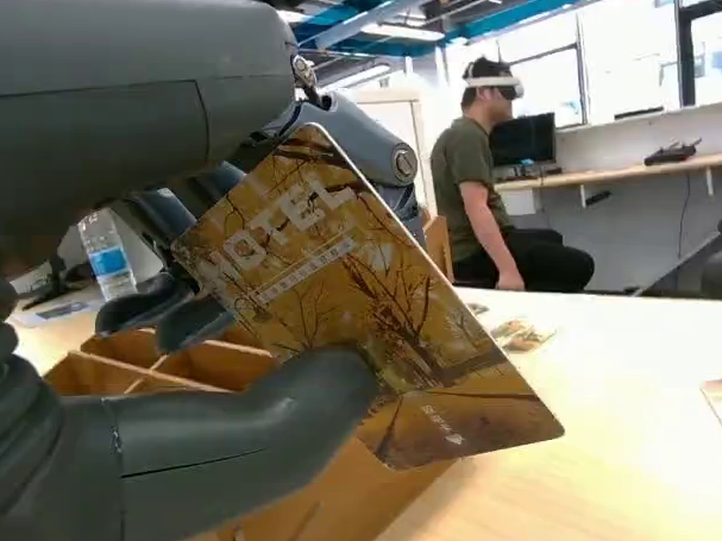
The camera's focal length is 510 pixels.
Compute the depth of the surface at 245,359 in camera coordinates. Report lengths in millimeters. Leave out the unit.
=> 234
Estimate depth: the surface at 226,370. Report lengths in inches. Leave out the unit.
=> 9.6
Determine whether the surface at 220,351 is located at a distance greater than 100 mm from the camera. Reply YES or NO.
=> YES
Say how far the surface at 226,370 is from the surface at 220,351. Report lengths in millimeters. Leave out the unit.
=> 10
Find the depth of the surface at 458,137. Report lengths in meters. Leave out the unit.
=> 1.644
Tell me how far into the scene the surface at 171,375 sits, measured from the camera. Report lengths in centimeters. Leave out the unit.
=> 25.6
